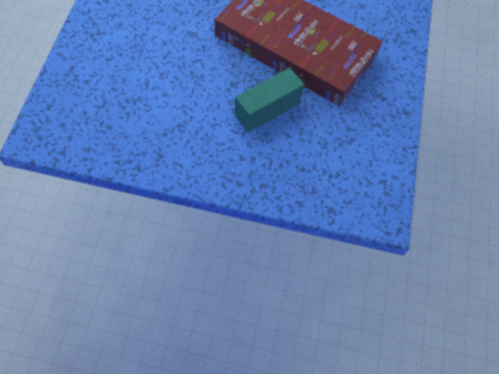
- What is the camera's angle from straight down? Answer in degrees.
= 26
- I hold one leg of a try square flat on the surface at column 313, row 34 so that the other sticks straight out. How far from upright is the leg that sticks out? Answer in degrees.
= 0
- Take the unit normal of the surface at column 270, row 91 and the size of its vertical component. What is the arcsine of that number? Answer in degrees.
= 90
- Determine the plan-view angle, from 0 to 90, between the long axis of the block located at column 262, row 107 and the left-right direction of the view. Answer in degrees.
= 34
